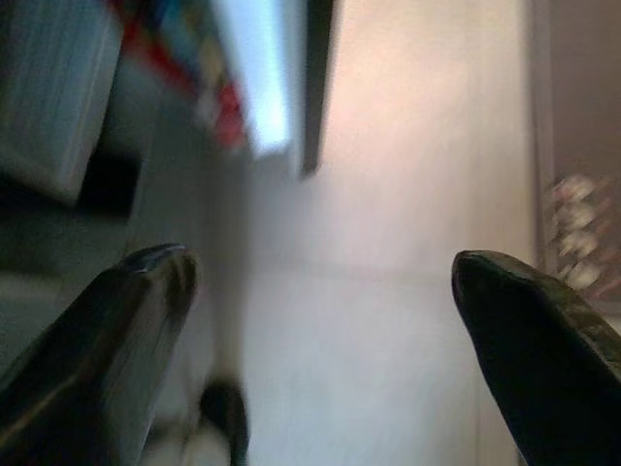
Operator: Find the distance between the surface at (313, 281) and the camera. A rough figure will do. Use a full sentence.
Robot: In camera coordinates, the surface at (313, 281) has a depth of 65 cm.
Operator: Give the 3D distance separating the surface at (189, 80) and the surface at (313, 281). A rough figure will do. Use a full sentence.
Robot: As the crow flies, the surface at (189, 80) to the surface at (313, 281) is 36 cm.
Operator: Who is nearer to the camera, the surface at (87, 116) or the surface at (189, 80)? Use a full sentence.
Robot: Between the surface at (87, 116) and the surface at (189, 80), the one more in the foreground is the surface at (189, 80).
Operator: I'd like to know which is nearer the camera: the surface at (189, 267) or the surface at (528, 316). Use a full sentence.
Robot: For the surface at (189, 267) versus the surface at (528, 316), closer to the camera is the surface at (528, 316).
